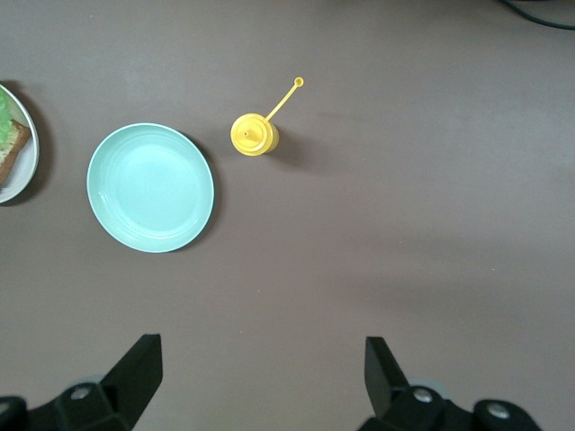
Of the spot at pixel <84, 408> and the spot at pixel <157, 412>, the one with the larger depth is the spot at pixel <157, 412>.
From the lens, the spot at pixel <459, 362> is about 574mm away.
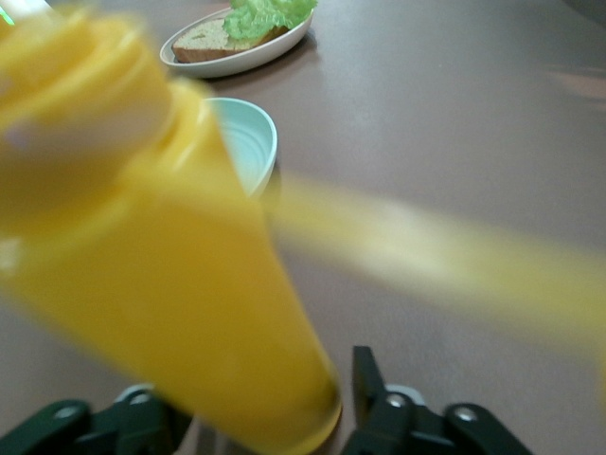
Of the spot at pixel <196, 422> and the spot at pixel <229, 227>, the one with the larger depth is the spot at pixel <196, 422>.
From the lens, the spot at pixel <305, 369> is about 104mm away.
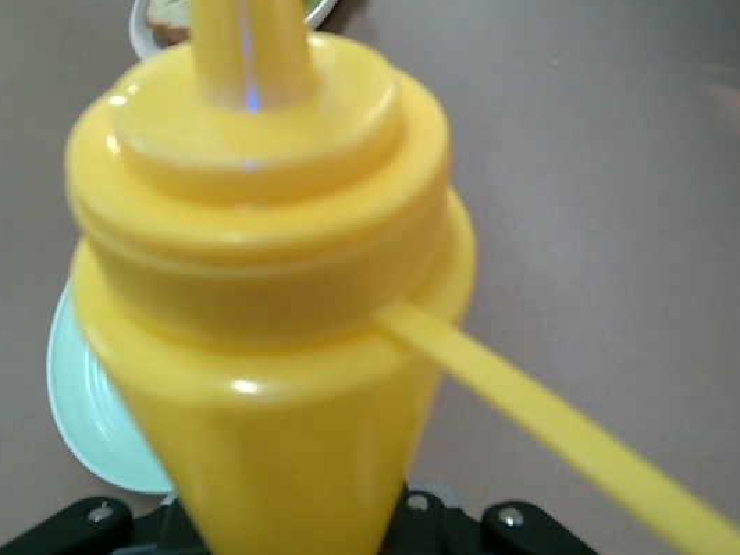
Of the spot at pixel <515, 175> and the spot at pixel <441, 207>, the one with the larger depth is the spot at pixel <515, 175>.
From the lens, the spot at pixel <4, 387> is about 355mm away.
